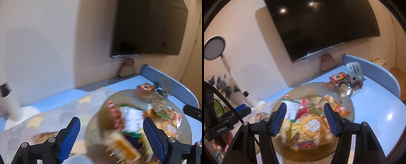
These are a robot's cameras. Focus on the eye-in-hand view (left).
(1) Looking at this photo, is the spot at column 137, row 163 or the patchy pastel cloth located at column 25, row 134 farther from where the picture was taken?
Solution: the patchy pastel cloth located at column 25, row 134
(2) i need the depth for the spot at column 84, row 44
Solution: 360mm
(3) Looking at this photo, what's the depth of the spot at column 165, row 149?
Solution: 54mm
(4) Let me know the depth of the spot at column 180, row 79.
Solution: 1746mm
